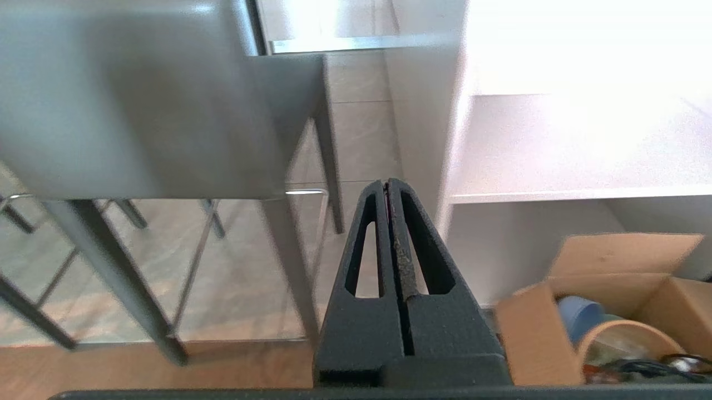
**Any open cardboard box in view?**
yes

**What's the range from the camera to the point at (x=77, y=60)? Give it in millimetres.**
346 mm

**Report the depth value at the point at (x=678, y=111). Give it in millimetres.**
686 mm

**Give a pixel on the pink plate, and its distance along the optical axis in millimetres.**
not in the image

